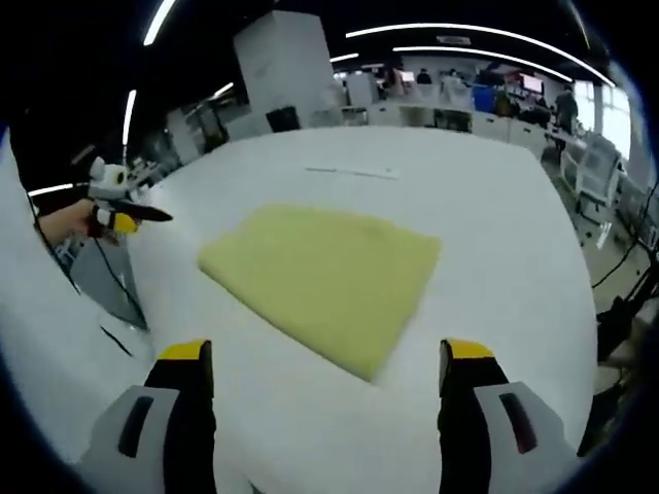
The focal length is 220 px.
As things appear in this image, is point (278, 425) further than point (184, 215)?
No

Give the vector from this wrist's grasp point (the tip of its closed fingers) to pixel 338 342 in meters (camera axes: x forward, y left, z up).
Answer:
(0.086, -0.001, -0.043)

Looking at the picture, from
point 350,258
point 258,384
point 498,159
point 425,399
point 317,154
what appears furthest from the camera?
point 317,154

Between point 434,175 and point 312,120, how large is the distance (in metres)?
2.903

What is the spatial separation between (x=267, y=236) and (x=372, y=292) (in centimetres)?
22.3

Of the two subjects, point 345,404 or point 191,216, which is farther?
point 191,216

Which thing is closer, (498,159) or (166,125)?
(498,159)

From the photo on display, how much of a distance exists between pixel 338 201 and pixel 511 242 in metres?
0.337

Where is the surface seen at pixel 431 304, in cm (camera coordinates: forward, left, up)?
(22.3, -12.0, -6.4)

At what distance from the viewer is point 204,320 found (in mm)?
267

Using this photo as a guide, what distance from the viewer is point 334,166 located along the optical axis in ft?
1.966

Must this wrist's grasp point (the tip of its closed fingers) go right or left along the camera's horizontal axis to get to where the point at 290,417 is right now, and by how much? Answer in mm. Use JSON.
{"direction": "left", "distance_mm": 45}

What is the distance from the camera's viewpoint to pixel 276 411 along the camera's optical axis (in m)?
0.165

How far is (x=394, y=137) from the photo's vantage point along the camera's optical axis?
2.503ft

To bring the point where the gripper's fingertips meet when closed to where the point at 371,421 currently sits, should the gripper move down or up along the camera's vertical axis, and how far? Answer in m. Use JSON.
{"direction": "down", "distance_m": 0.097}

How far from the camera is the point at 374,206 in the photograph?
1.309 feet

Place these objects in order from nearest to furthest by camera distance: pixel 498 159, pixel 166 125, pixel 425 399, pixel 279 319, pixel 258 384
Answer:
1. pixel 425 399
2. pixel 258 384
3. pixel 279 319
4. pixel 498 159
5. pixel 166 125

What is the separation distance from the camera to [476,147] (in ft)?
1.917

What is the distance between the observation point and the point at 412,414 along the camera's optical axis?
0.460 ft

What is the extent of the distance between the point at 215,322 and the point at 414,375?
253 millimetres

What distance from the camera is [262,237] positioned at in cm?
38.6

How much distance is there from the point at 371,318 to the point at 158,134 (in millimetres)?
6789

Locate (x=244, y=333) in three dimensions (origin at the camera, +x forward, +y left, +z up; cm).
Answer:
(24.2, 10.1, -10.6)

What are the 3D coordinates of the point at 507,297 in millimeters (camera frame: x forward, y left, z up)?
(195, -221, -61)

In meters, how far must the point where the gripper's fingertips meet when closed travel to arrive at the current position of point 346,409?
0.096

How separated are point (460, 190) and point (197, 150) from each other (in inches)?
268.96

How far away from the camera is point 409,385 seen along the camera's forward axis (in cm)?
16.3
